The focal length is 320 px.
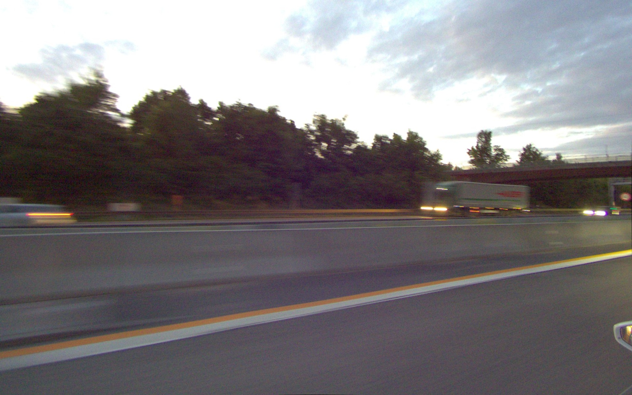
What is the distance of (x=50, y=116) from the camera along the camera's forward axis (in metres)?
26.7

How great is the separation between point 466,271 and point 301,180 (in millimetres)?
35859

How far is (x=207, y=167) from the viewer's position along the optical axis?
3408 cm

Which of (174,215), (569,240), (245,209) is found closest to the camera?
(569,240)

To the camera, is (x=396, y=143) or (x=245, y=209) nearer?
(x=245, y=209)

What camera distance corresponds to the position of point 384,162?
4959 cm

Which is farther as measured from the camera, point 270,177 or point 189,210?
point 270,177

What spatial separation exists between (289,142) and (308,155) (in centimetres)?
551

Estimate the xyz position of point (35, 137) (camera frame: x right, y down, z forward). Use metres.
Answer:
(-23.10, -4.88, 26.50)

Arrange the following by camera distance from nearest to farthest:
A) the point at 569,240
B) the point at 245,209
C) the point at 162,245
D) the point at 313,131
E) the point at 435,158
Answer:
the point at 162,245 < the point at 569,240 < the point at 245,209 < the point at 313,131 < the point at 435,158

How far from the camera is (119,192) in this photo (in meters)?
30.7

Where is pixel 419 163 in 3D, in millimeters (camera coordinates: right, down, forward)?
(15591, -5430, 50152)

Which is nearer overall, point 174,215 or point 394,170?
point 174,215

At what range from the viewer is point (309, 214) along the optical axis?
36.6 metres

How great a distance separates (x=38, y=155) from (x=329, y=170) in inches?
1132

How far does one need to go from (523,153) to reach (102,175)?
256 ft

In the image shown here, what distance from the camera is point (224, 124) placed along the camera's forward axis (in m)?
39.0

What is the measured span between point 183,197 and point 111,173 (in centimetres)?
654

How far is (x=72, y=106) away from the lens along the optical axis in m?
31.0

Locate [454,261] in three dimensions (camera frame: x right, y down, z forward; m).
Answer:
(3.32, 1.44, 7.88)

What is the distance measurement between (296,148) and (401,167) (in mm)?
16448

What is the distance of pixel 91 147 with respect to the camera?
2768cm

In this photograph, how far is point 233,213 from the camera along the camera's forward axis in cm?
2948
